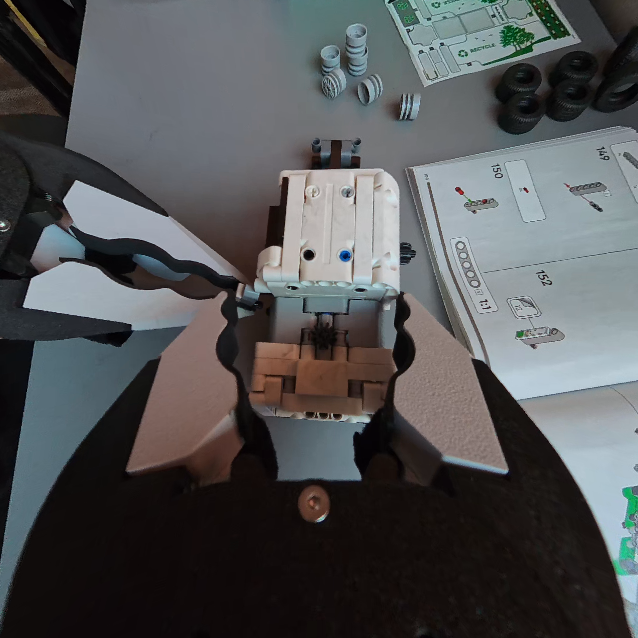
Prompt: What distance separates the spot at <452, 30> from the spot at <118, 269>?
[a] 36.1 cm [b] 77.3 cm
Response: a

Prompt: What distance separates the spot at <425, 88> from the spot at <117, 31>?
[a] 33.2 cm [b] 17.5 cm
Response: a

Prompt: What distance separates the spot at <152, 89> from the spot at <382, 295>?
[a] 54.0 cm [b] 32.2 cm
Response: b

